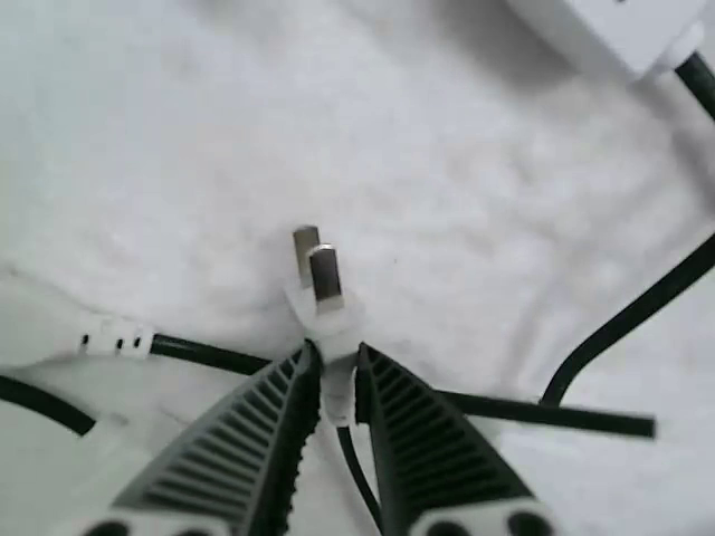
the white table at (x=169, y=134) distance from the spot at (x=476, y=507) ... 93 mm
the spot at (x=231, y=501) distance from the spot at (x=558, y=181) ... 103 mm
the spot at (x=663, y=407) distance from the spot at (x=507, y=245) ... 94 mm
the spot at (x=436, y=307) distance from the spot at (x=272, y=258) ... 47 mm
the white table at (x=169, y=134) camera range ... 109 mm
